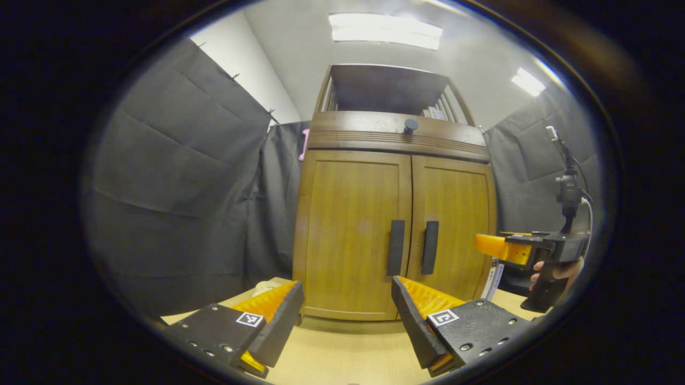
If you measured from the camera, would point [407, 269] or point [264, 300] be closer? point [264, 300]
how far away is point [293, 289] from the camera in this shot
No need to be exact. 109 millimetres
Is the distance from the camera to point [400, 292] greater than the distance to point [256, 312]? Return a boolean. true
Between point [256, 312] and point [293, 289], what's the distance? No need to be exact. 42 millimetres
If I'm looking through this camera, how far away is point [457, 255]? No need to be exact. 286 millimetres
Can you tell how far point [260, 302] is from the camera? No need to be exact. 81 millimetres
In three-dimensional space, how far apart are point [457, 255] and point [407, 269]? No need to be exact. 120 millimetres
